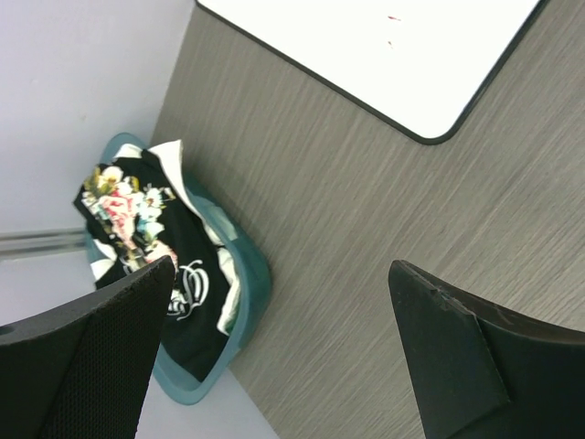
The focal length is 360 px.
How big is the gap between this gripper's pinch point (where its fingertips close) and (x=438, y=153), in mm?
227

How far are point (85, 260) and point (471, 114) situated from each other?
1.973ft

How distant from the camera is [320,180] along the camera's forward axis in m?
0.40

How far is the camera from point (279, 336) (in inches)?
17.64

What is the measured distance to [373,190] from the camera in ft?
1.17

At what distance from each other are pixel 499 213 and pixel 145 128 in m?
0.52

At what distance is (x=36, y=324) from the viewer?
80 mm

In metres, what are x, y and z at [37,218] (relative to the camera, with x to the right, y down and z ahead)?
(-0.390, -0.005, 0.541)

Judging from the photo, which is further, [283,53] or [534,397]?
[283,53]

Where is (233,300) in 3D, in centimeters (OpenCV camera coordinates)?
(-6.9, 9.1, 41.4)

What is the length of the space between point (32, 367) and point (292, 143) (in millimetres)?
373

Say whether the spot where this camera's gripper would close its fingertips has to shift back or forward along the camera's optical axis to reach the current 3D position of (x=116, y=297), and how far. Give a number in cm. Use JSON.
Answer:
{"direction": "back", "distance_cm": 5.0}

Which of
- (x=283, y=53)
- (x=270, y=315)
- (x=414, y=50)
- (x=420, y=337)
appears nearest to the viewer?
(x=420, y=337)

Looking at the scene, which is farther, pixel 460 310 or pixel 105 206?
pixel 105 206

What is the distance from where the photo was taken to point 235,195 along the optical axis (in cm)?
48.0

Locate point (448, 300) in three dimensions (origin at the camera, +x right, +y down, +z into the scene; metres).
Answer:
(0.043, 0.022, 0.099)

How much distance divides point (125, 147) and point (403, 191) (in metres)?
0.38

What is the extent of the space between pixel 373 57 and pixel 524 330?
326 mm

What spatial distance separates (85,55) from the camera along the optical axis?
453mm

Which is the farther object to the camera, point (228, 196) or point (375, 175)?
point (228, 196)

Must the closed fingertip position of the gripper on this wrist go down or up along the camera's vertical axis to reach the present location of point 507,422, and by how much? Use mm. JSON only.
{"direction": "down", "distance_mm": 24}

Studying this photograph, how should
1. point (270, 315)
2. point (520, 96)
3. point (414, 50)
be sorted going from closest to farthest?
point (520, 96), point (414, 50), point (270, 315)

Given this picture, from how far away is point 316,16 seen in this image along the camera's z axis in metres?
0.38

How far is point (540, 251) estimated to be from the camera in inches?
10.79

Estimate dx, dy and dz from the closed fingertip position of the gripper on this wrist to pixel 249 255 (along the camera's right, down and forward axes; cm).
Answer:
(-5.0, 2.4, 29.3)

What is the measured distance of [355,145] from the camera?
0.37 meters
